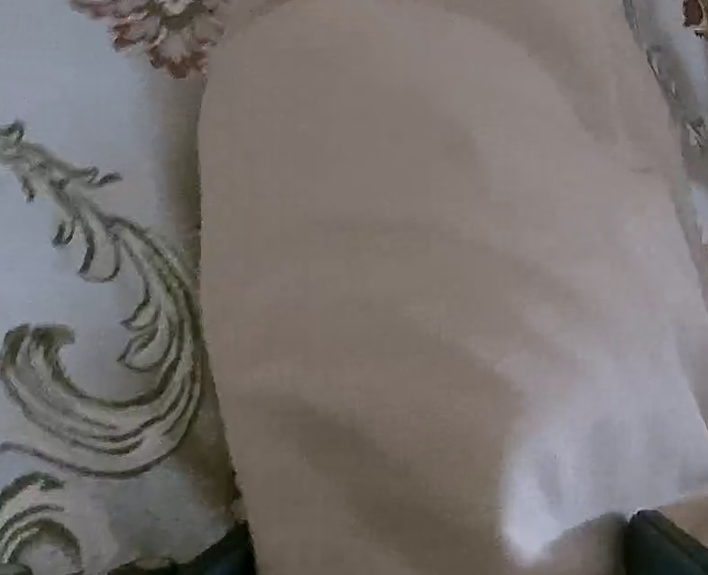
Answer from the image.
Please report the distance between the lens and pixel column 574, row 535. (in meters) 0.123
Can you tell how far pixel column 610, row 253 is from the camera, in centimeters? 16.6
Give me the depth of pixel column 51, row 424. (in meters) 0.152
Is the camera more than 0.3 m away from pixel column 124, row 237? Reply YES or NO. NO
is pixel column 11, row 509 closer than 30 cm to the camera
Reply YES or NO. YES
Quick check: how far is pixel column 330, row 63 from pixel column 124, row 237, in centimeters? 8.1
